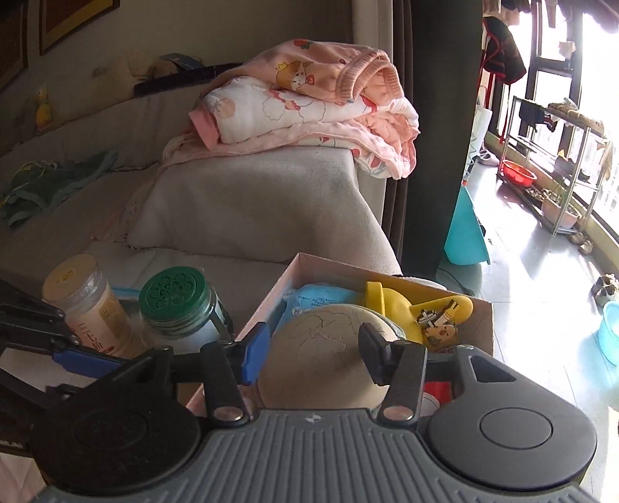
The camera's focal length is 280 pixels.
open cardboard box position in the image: x=282, y=279
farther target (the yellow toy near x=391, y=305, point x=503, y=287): Point x=503, y=287
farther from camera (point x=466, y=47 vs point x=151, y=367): Point x=466, y=47
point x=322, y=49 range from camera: 311 millimetres
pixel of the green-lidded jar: x=178, y=305
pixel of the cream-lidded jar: x=83, y=298
